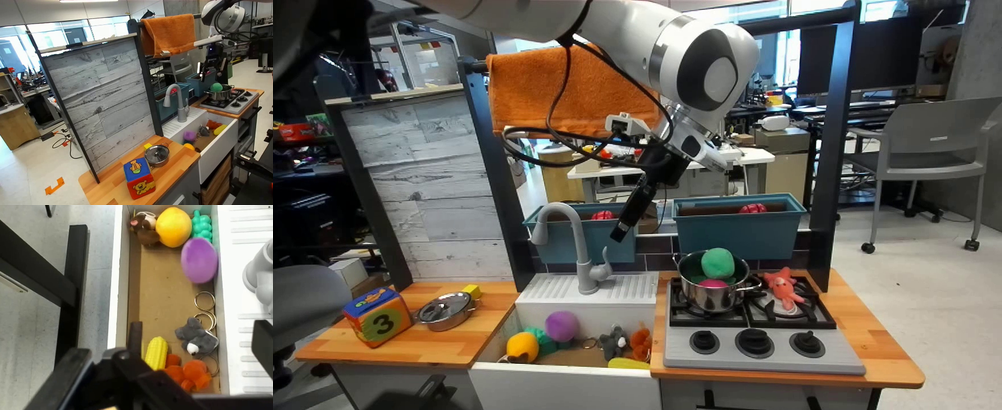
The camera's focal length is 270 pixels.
In this picture, how far from the camera is the yellow corn @ x=157, y=353, in cm? -> around 41.9 centimeters
In this picture, how far from the camera is the orange plush @ x=193, y=371, in cm? -> around 38.1 centimeters
In this picture, how far from the camera is the grey plush @ x=196, y=336, in cm? -> around 41.6 centimeters
In this picture, how far from the camera is the point at x=30, y=351, in cm? -> around 108.7 centimeters
In this picture, how far from the camera is the point at x=155, y=234, in cm? -> around 47.0 centimeters
In this picture, how far from the camera is the point at x=63, y=217, in cm? -> around 126.1 centimeters
how far away is the orange plush @ x=193, y=371 from the grey plush @ x=196, y=336
Give it in cm. -> around 6.0 centimeters
